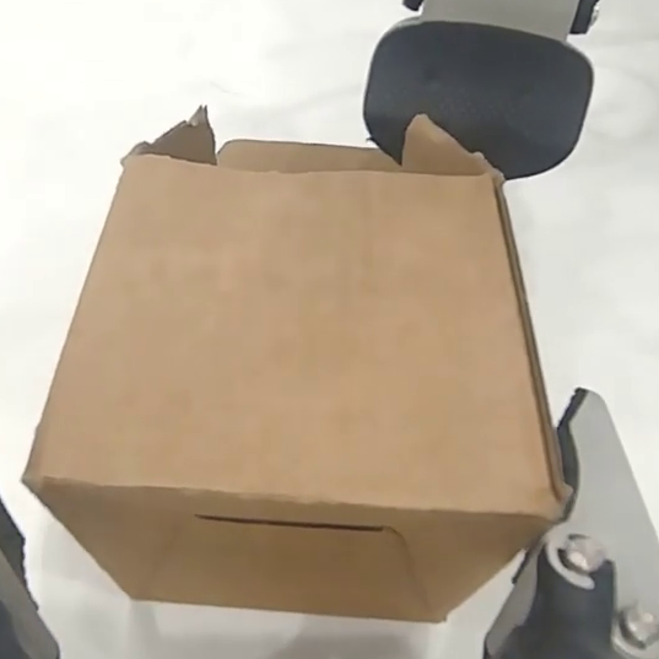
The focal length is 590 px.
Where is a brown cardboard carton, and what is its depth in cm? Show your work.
Pixel: (297, 403)
Edges: (64, 346), (539, 377)
Size in the image = √((539 - 64)² + (377 - 346)²) = 476 px
Physical size ≈ 7.9 cm
Depth = focal length · physical size / size in the image = 590 · 7.9 / 476 = 9.8 cm
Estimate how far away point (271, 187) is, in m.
0.115
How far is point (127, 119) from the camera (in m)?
0.278
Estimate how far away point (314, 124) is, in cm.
27.3
